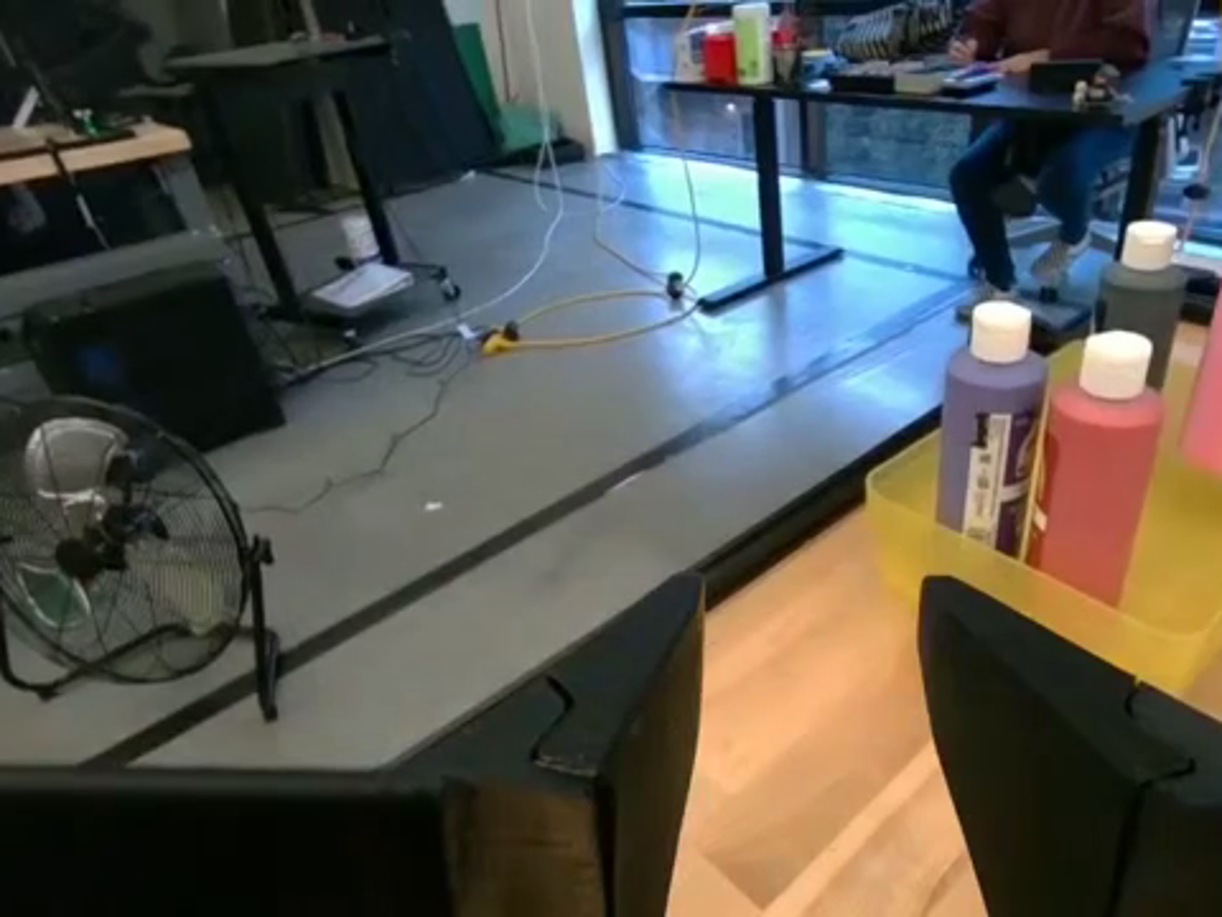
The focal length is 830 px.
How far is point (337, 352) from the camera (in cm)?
288.3
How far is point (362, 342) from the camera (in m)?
3.00
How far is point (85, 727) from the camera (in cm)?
153.7
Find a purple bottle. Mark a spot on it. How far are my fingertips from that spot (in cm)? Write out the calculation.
Where the fingertips would meet: at (809, 610), depth ~ 11.0 cm
Purple bottle: at (994, 373), depth ~ 39.9 cm
Forward = object depth - fingertip depth = 39.9 - 11.0 = 28.9 cm
Right of the fingertips ~ 11.6 cm
Down from the fingertips ~ -6.4 cm
Straight-line distance = sqrt(forward**2 + right**2 + down**2) = sqrt(28.9**2 + 11.6**2 + (-6.4)**2) = 31.8 cm
